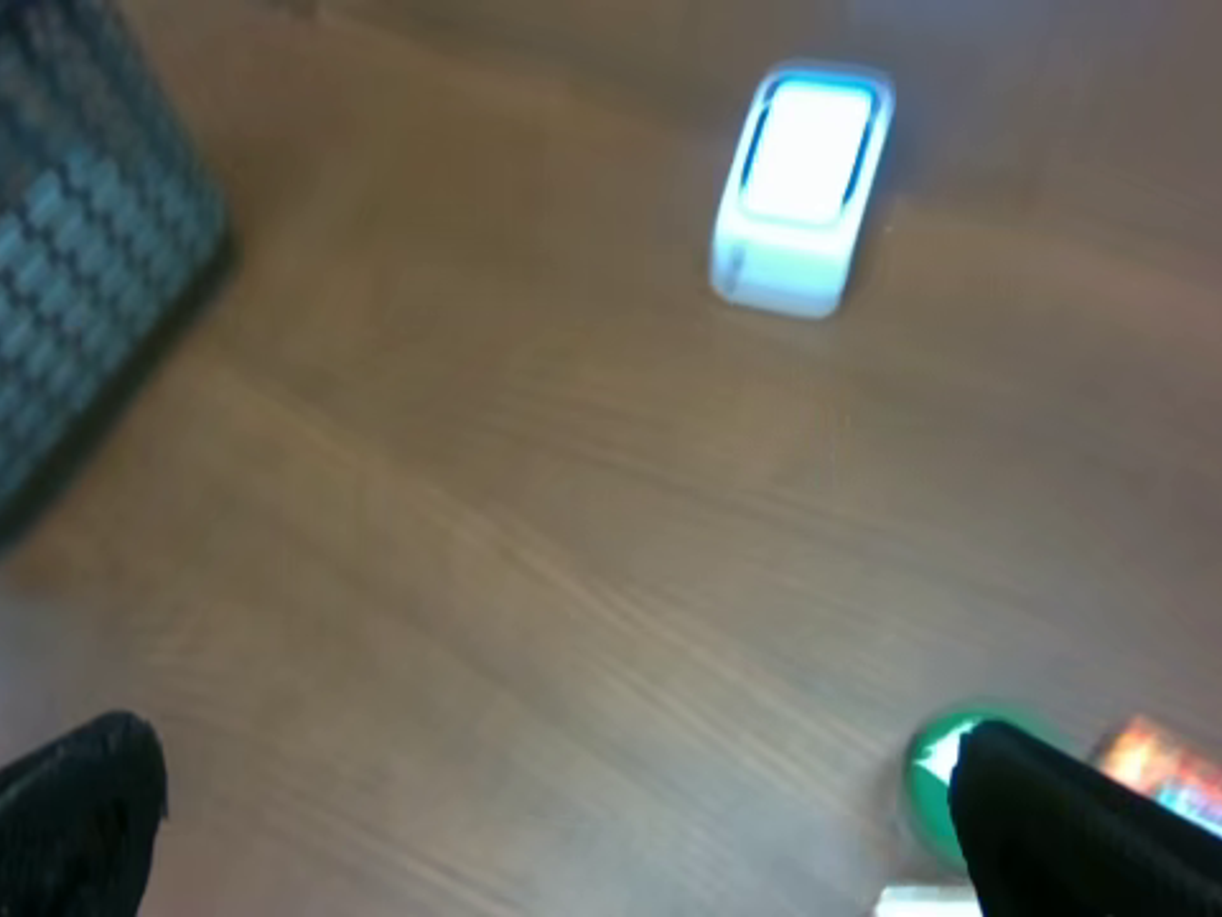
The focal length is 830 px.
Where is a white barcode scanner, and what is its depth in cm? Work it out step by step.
Position in the image: (821, 105)
Opposite edges: (765, 308), (832, 66)
Apparent span = √((832 - 765)² + (308 - 66)²) = 251 px
True span ≈ 16.1 cm
Distance = focal length · true span / apparent span = 830 · 16.1 / 251 = 53.2 cm
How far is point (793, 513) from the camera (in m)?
0.50
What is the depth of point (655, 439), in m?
0.54
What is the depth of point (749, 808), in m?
0.42
